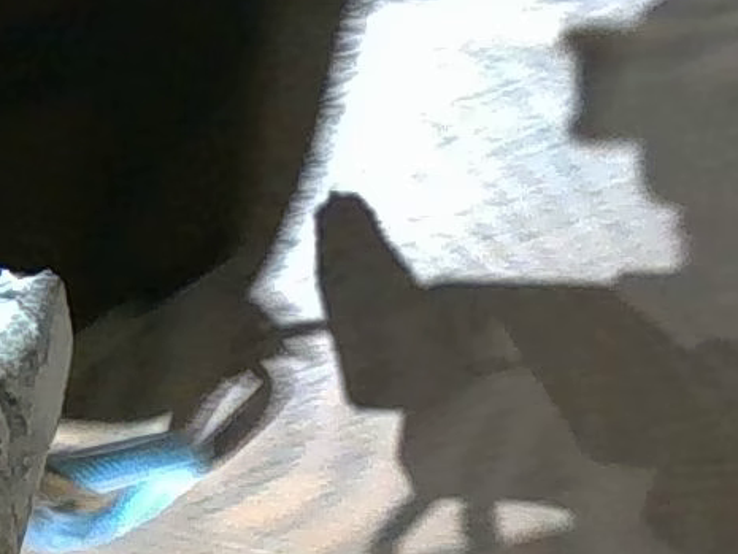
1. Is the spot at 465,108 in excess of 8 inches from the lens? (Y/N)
Y
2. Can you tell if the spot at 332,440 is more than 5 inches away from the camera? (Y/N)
Y
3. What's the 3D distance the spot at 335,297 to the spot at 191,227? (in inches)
1.6 inches
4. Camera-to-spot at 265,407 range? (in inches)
11.0 inches
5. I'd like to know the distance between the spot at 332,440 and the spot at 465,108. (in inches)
3.7 inches
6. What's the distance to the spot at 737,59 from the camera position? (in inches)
10.0 inches
